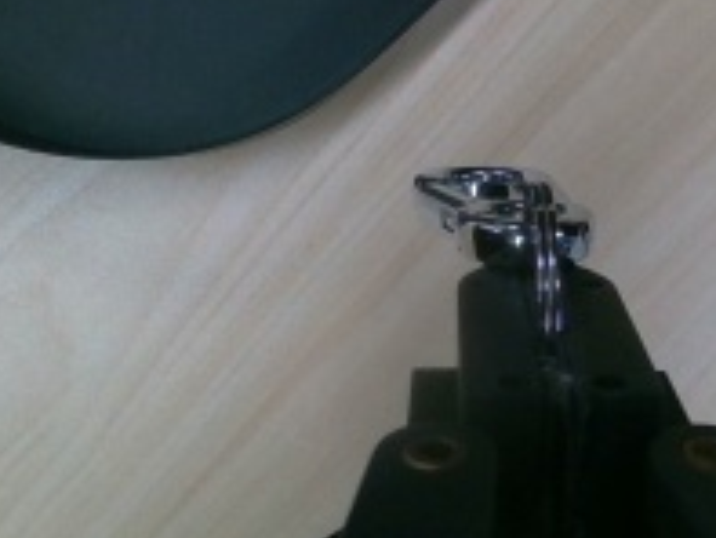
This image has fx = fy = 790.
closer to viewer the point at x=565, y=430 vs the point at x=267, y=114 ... the point at x=565, y=430
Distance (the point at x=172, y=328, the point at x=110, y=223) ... 30 mm
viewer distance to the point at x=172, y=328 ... 205 mm
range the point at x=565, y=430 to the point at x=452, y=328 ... 127 mm
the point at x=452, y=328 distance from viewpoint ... 209 mm
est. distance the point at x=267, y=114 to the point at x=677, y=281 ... 119 mm
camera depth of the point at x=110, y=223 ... 201 mm
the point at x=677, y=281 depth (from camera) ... 210 mm
